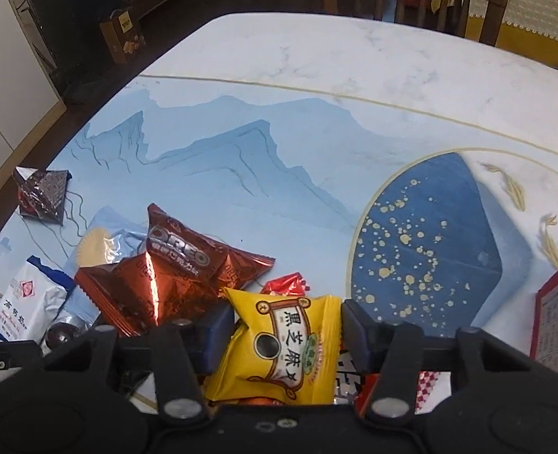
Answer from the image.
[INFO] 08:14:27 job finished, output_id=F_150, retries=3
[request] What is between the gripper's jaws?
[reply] A yellow snack packet
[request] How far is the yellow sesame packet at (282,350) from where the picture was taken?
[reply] ~4.9 inches
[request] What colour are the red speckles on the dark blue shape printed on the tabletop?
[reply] They aren't red; they're gold.
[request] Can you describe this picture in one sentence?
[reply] A black gripper reaches over a table decorated with blue mountains, where several wrapped snacks lie scattered.
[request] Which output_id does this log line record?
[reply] F_150
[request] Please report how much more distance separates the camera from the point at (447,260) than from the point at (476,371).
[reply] ~5.6 inches
